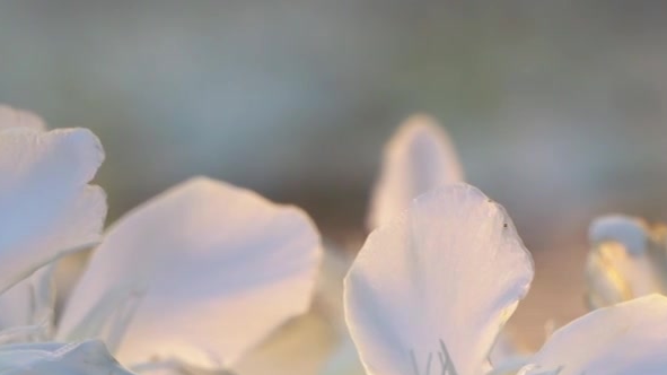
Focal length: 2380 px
Q: Width across the white petal seen at (x=198, y=273), please. In cm, please.
A: About 1.6 centimetres.
Q: The white petal seen at (x=198, y=273) — real length in cm?
A: About 2.3 centimetres.
Q: Where along the depth axis is the white petal seen at (x=198, y=273), counting from the camera in cm?
A: About 20.9 centimetres.
